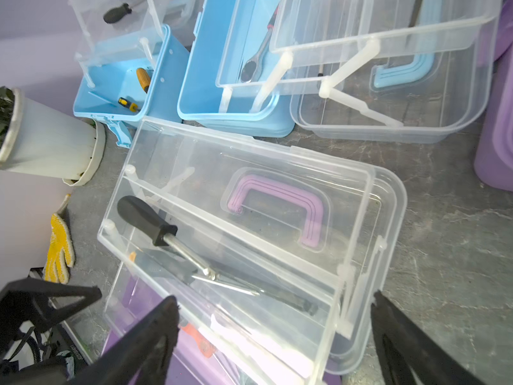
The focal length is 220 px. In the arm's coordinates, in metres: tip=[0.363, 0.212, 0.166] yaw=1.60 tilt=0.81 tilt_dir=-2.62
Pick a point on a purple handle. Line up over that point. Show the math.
Purple handle: pixel (291, 194)
Where the gripper would land: (337, 272)
Offset right in the image ≈ -0.049 m
Offset up in the image ≈ 0.081 m
Image right, in the arm's axes = (cos(yaw), sin(yaw)) = (cos(1.60), sin(1.60)) = (-0.029, 1.000)
Image up, in the arm's axes = (-sin(yaw), cos(yaw)) = (-1.000, -0.029)
Move = offset right × image right + offset up × image up = -0.049 × (-0.029, 1.000) + 0.081 × (-1.000, -0.029) = (-0.080, -0.051) m
New position = tip + move = (0.363, 0.212) + (-0.080, -0.051) = (0.283, 0.161) m
Distance to move = √((-0.080)² + (-0.051)²) = 0.095 m
Lined up before the move (within 0.02 m)? 0.095 ≥ 0.02, so no
